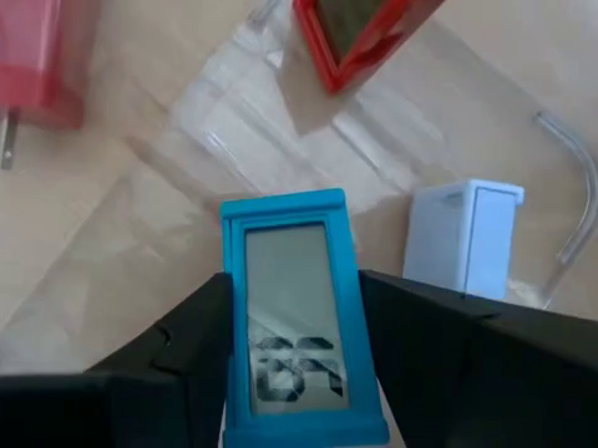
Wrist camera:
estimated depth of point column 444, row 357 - 2.7 inches.
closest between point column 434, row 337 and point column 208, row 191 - Point column 434, row 337.
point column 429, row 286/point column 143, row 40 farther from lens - Point column 143, row 40.
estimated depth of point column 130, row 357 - 2.3 inches.
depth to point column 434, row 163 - 5.9 inches.
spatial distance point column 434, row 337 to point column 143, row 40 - 5.1 inches.
